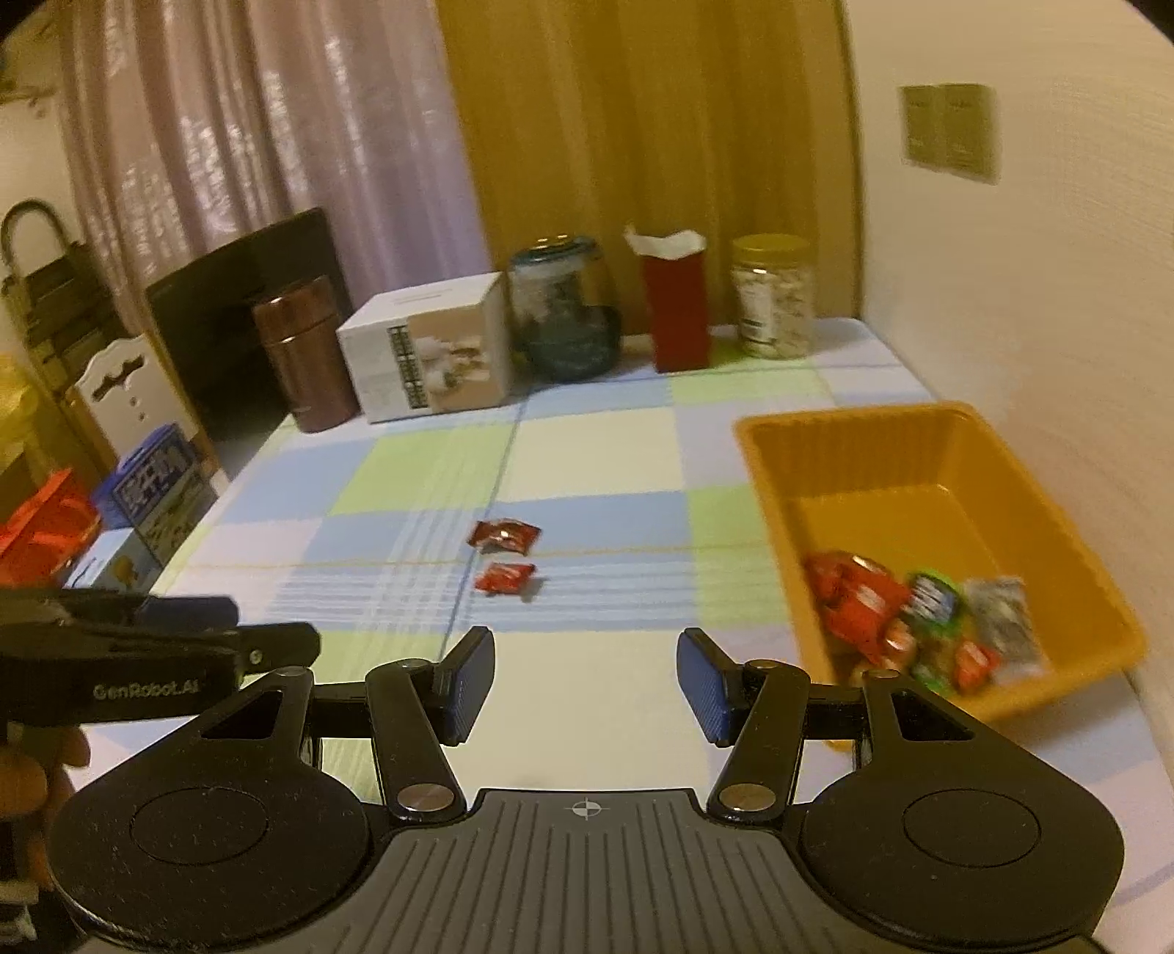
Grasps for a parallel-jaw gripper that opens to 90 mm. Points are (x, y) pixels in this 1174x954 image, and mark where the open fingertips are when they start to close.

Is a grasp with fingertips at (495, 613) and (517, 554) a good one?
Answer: Yes

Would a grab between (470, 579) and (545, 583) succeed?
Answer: Yes

